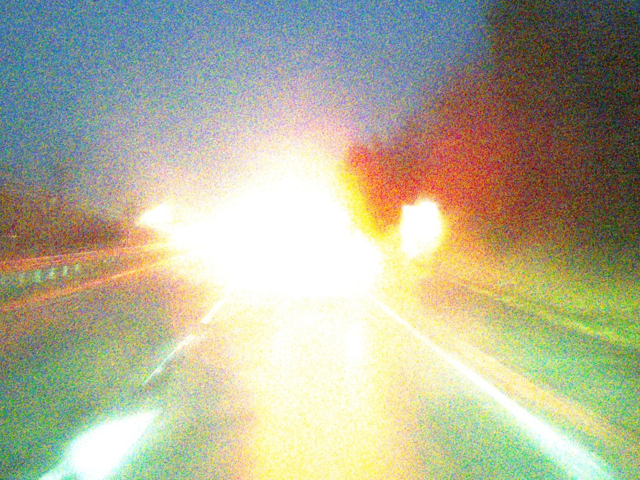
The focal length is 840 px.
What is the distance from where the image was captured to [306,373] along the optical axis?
912cm

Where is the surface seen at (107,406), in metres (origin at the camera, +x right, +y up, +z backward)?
(-1.78, -1.33, -7.01)

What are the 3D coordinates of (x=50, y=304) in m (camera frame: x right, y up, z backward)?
(-5.50, -1.26, -17.14)

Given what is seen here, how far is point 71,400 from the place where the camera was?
752cm

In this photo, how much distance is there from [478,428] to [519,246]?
22622 millimetres

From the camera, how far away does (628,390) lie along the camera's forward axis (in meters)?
7.52

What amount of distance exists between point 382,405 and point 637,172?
1523 centimetres

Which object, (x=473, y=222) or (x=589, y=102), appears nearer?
(x=589, y=102)

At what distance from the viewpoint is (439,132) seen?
39.7m

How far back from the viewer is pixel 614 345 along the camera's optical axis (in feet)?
35.0

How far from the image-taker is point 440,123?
3974 cm

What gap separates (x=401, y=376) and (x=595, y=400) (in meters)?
2.41

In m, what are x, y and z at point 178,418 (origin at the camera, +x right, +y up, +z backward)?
(-1.16, -1.40, -6.86)

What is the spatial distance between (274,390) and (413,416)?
1.68m

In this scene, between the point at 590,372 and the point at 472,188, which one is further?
the point at 472,188

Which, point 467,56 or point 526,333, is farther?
point 467,56

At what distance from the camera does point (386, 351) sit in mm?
10888

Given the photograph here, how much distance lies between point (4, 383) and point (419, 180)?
3296 centimetres

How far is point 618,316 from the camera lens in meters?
14.5

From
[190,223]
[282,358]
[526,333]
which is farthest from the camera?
[190,223]

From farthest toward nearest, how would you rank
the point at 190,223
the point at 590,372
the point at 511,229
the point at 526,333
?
the point at 190,223, the point at 511,229, the point at 526,333, the point at 590,372

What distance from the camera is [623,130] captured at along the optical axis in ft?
67.7

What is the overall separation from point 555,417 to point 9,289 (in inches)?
550
